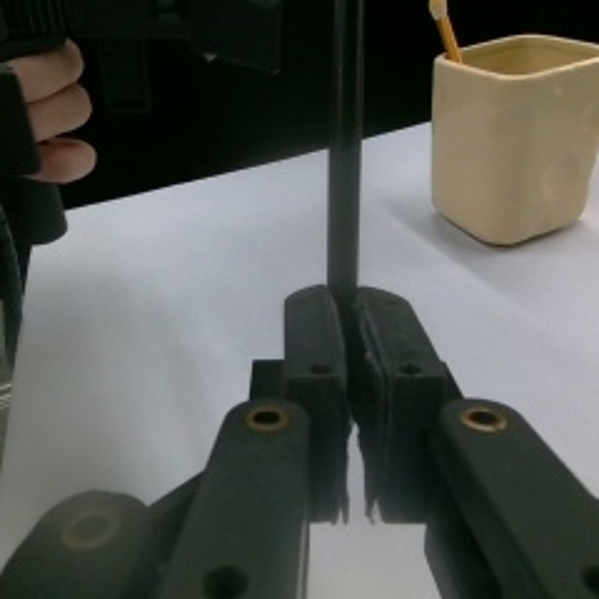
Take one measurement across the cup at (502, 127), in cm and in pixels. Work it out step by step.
True size: about 13.9 cm
Edge pixels: (479, 242), (522, 36)
Size in pixels = sqrt((522 - 479)^2 + (242 - 36)^2) = 210 px
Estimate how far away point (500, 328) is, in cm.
29.1
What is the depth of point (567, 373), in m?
0.26
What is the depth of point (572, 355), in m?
0.27
